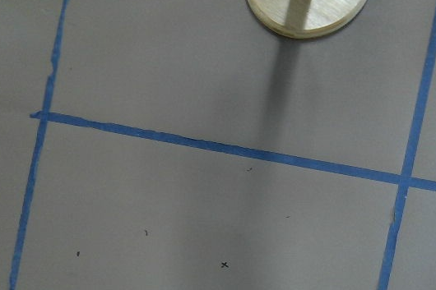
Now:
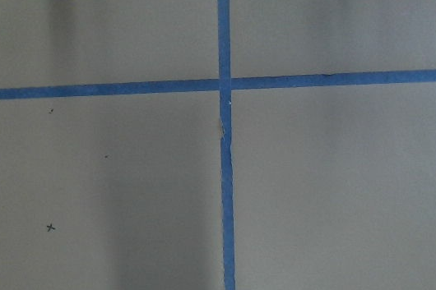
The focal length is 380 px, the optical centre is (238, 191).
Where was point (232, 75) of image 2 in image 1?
[412, 175]
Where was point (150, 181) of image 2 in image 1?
[320, 246]
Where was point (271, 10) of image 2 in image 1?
out of view
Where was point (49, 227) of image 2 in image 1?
[223, 264]
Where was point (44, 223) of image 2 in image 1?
[220, 260]
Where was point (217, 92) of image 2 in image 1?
[396, 185]
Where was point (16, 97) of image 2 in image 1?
[223, 151]
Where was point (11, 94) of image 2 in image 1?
[218, 148]
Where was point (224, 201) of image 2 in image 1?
[381, 277]
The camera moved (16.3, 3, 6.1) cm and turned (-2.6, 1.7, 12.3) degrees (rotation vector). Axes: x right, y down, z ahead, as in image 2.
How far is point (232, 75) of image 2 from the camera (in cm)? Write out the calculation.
Same point in image 1: (412, 175)
Lens distortion: small
Without the rotation = (412, 175) rotated by (2.6, -1.7, -12.3) degrees = (390, 123)
Disparity in x = 390 − 232 = 158 px
Pixels from centre = 390 − 238 = 152 px
Depth = (focal length × move right − pixels from centre × move ahead) ÷ disparity = (380 × 16.3 − 152 × 6.1) ÷ 158 = (6194 − 927.2) ÷ 158 = 5266.8 ÷ 158 = 33.3 cm
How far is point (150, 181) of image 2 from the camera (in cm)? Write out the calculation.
Same point in image 1: (320, 246)
Lens distortion: small
Without the rotation = (320, 246) rotated by (2.6, -1.7, -12.3) degrees = (316, 211)
Disparity in x = 316 − 150 = 166 px
Pixels from centre = 316 − 238 = 78 px
Depth = (focal length × move right − pixels from centre × move ahead) ÷ disparity = (380 × 16.3 − 78 × 6.1) ÷ 166 = (6194 − 475.8) ÷ 166 = 5718.2 ÷ 166 = 34.4 cm
